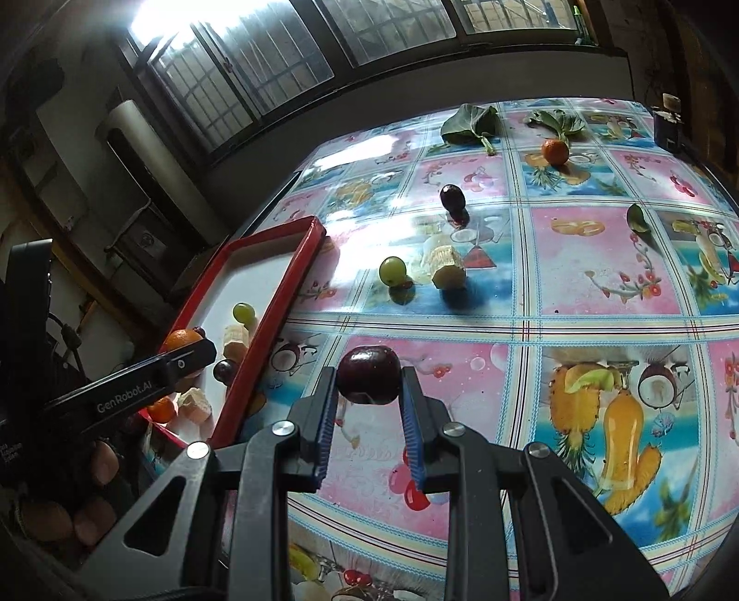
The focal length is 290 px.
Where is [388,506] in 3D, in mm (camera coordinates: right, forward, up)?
(13, 132, -115)

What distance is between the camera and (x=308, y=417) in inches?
3.18

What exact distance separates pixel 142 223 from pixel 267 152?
0.886 metres

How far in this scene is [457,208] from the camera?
0.263 m

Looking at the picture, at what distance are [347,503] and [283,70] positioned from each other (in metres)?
1.910

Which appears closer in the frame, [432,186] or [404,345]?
[404,345]

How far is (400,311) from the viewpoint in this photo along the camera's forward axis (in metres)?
0.224

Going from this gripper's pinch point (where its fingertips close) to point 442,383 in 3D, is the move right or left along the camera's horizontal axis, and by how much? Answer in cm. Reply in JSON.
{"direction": "right", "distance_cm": 4.7}

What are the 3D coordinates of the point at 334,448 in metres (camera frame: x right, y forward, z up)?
(-0.021, 0.171, -0.095)

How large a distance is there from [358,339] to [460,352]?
0.270 ft

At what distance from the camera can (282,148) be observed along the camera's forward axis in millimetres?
1386

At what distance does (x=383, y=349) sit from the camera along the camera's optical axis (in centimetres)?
11.8

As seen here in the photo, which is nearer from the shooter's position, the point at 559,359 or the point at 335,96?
the point at 559,359

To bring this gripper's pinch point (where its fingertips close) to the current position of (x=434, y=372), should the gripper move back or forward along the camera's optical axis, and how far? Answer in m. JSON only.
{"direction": "forward", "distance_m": 0.049}

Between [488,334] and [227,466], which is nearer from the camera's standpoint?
[227,466]

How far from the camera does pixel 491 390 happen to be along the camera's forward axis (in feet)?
0.505

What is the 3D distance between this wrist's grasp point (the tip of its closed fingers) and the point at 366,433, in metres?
0.062

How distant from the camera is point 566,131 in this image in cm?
28.1

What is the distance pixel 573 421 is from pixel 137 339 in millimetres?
2303

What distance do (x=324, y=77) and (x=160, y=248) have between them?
1397 millimetres

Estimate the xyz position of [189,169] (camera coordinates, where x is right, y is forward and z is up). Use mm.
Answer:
(-1284, 1599, 982)

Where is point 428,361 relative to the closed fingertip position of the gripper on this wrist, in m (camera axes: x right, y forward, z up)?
(0.041, 0.056, -0.001)

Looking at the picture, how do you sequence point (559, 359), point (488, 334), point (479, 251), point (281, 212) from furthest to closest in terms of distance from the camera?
point (281, 212) → point (479, 251) → point (488, 334) → point (559, 359)

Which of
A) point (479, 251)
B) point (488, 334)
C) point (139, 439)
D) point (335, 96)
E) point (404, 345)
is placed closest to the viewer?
point (488, 334)

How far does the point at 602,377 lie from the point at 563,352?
3.2 centimetres

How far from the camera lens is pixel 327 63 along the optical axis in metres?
1.074

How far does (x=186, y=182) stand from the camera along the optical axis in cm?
157.0
